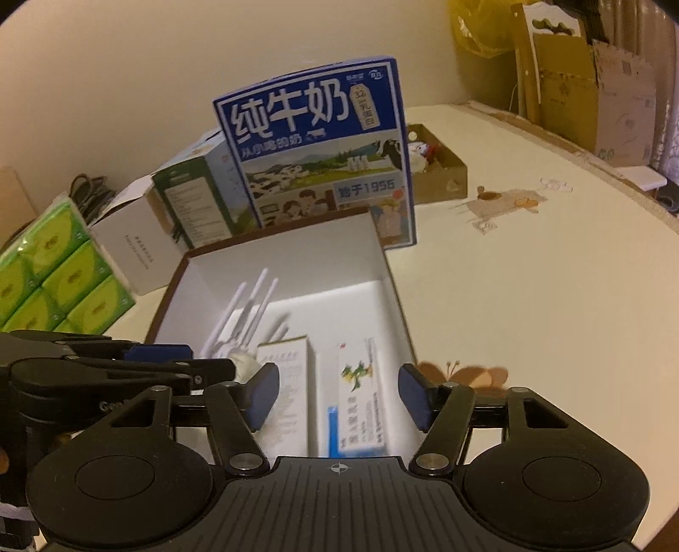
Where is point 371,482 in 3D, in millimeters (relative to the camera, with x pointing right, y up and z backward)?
(6, -35, -53)

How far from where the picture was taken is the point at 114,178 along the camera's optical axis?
0.987 m

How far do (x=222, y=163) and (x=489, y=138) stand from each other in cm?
71.0

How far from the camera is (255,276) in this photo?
41.2 centimetres

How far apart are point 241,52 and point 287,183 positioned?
85.6 cm

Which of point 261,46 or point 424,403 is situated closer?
point 424,403

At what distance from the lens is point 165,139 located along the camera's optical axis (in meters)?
0.962

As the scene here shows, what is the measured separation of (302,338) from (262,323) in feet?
0.347

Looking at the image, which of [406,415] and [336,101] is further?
[336,101]

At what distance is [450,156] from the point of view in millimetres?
568

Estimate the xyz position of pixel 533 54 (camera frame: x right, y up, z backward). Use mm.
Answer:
(626, 767, -647)

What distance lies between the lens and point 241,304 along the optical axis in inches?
17.45

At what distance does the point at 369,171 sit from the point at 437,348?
0.237 metres

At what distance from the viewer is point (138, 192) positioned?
44.5 centimetres

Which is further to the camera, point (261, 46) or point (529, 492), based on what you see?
point (261, 46)

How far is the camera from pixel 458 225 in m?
0.490

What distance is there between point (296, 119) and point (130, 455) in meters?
0.380

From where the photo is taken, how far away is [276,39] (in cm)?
82.3

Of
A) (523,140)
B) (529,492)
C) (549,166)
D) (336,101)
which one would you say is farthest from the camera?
(523,140)

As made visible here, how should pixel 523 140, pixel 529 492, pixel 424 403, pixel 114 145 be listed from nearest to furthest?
pixel 529 492 → pixel 424 403 → pixel 523 140 → pixel 114 145

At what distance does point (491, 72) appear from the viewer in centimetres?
96.4

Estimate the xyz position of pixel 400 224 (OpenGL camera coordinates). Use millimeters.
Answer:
(91, 102, -447)

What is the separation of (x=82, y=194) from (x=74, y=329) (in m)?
0.773
